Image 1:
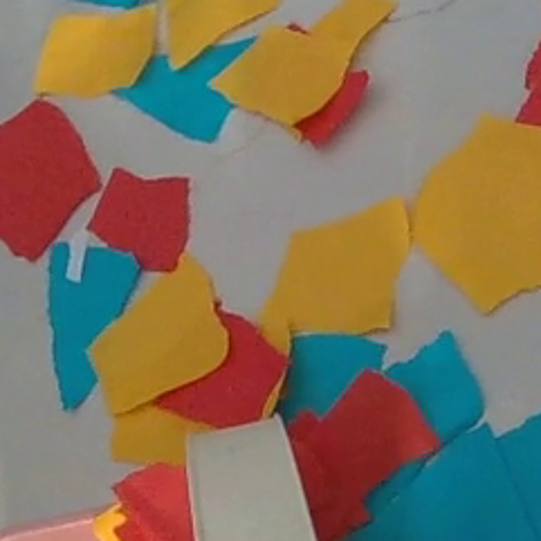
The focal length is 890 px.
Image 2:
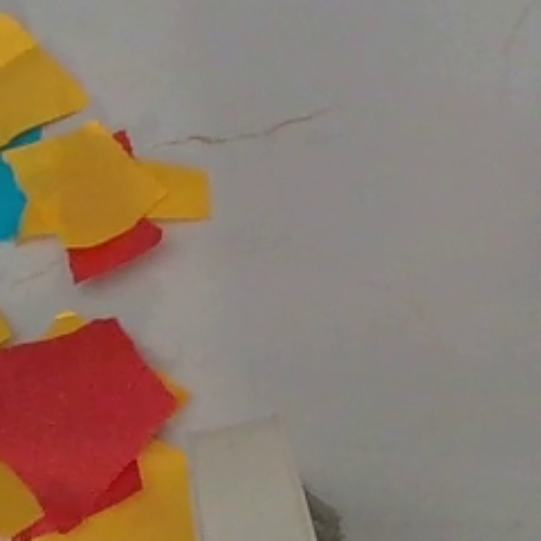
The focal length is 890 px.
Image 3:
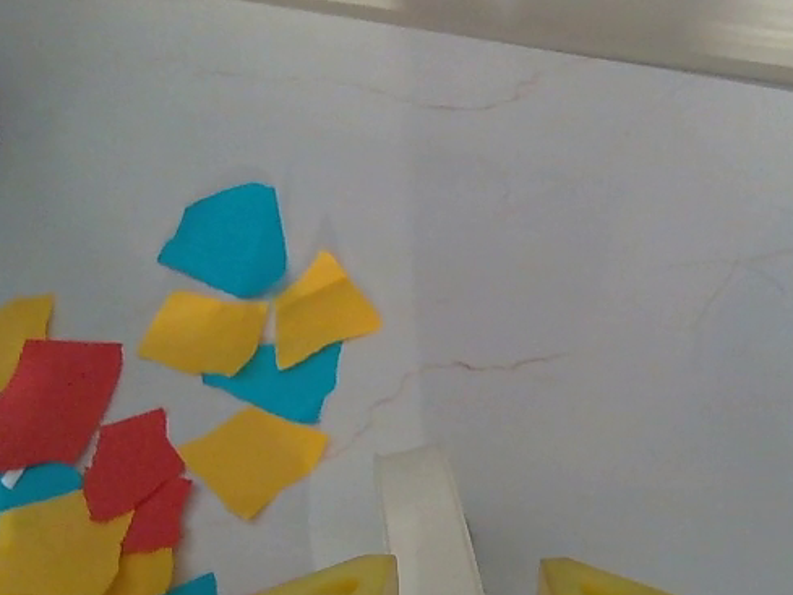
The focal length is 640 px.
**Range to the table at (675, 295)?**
~0.31 m.

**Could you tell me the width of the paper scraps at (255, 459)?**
~0.04 m.

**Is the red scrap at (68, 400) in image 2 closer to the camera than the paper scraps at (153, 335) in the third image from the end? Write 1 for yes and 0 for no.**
1

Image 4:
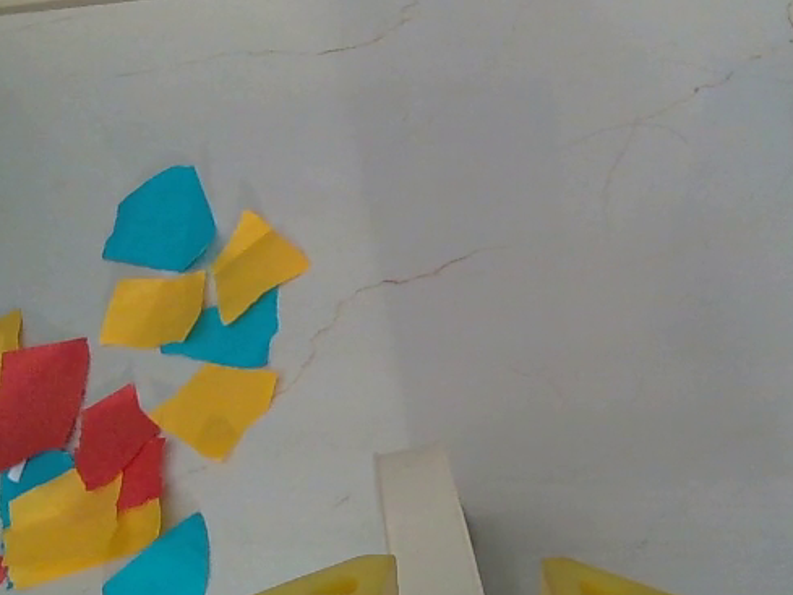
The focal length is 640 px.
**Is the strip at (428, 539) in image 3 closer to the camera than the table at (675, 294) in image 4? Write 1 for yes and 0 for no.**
1

